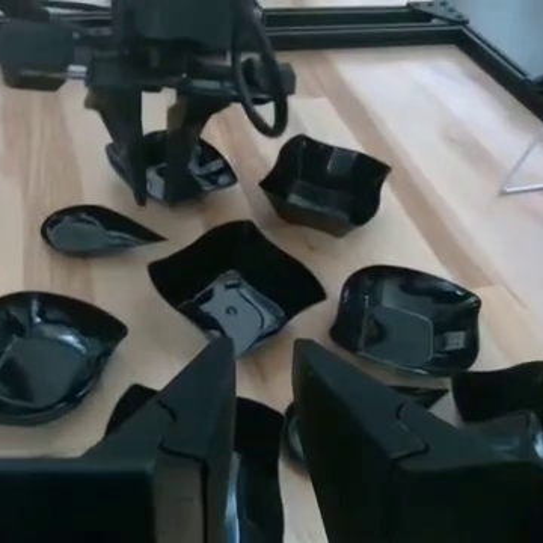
- From the image, estimate how long the teardrop plate really is. (Unit: cm)
- Roughly 8 cm
- Checking: how far is the teardrop plate from my camera right now? (Unit: cm)
- Roughly 37 cm
